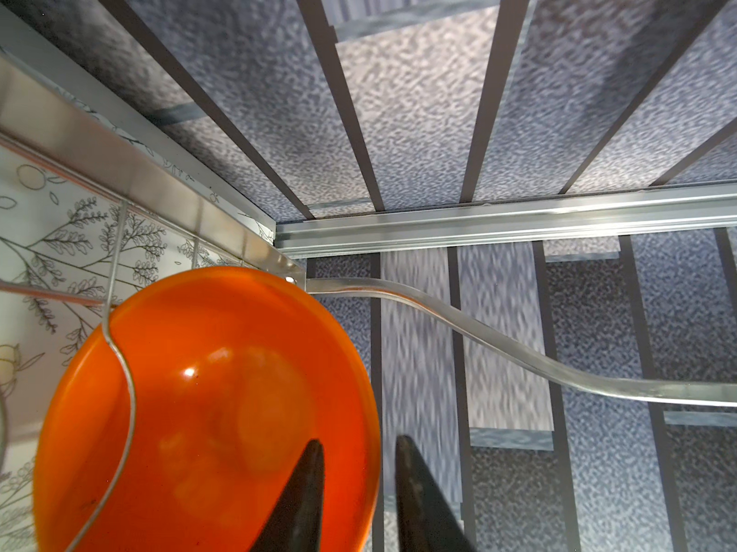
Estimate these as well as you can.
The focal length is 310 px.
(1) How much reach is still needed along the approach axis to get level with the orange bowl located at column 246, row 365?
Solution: 3.9 cm or so.
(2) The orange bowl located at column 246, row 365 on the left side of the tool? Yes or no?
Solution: yes
